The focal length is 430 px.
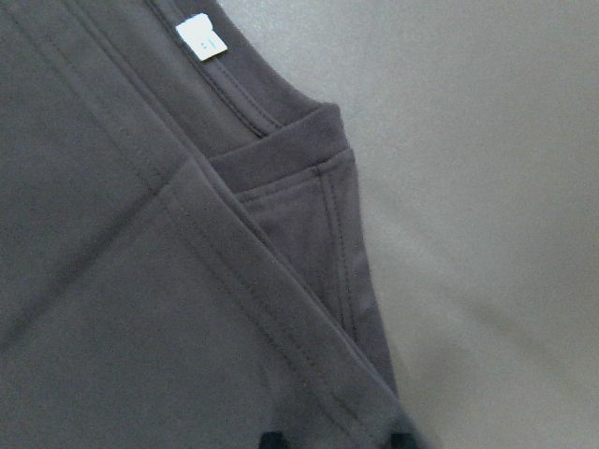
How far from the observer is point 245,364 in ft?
0.516

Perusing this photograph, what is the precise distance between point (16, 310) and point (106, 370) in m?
0.042

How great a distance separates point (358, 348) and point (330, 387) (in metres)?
0.017

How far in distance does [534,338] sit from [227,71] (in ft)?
0.501

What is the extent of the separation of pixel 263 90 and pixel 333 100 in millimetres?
28

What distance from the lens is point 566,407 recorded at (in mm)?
153

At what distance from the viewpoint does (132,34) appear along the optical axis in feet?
0.571

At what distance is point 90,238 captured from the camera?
164 millimetres

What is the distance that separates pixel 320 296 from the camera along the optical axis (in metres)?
0.160

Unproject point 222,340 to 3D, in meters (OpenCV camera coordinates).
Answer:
(-0.029, 0.043, 0.159)

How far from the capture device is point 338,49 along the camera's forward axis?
17.1 centimetres

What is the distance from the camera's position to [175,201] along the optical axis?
0.165m

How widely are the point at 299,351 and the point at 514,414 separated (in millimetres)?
80

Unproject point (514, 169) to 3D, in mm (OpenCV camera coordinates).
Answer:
(81, -20, 163)

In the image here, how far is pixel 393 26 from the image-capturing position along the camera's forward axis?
0.171m

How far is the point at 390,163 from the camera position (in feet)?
0.543

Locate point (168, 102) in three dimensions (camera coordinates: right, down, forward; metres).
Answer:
(-0.052, -0.048, 0.170)

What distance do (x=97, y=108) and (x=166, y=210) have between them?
0.050 m
